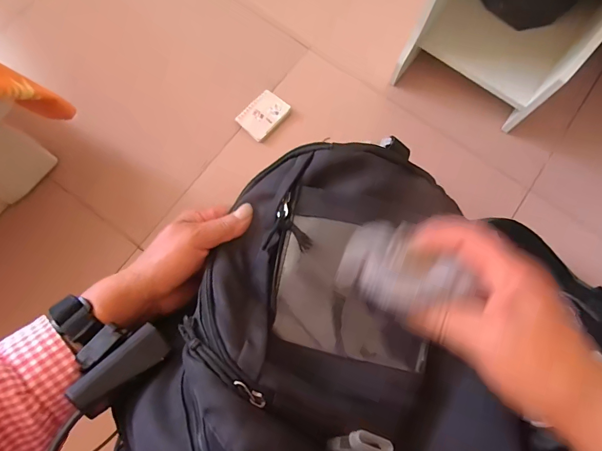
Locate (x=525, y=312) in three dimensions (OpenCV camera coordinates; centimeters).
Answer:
(12.2, 4.8, 20.6)

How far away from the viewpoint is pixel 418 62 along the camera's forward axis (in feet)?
2.859

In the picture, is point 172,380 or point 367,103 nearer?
point 172,380

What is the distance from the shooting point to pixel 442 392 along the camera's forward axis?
297 millimetres

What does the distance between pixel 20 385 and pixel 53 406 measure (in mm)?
28

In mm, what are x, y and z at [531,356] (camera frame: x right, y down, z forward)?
(121, 69, 198)

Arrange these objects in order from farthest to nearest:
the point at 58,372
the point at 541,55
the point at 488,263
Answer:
the point at 541,55 → the point at 58,372 → the point at 488,263

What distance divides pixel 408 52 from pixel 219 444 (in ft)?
2.561

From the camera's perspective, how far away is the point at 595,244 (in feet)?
2.623

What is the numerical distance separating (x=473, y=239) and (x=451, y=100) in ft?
2.460

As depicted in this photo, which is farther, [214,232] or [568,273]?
[568,273]

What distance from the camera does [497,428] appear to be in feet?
0.920

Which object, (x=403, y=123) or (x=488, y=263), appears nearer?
(x=488, y=263)

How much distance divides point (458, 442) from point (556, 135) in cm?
81.7

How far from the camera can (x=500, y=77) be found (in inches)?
33.02

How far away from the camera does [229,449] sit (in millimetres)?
224

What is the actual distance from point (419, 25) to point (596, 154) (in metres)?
0.504

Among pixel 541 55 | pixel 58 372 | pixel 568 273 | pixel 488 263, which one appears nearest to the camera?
pixel 488 263

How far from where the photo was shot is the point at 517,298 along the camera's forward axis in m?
0.210

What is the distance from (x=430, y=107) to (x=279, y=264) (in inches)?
28.26

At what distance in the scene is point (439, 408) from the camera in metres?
0.293

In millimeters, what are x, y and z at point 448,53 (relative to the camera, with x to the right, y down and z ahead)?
(334, -389, 853)

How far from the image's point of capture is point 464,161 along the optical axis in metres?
0.875
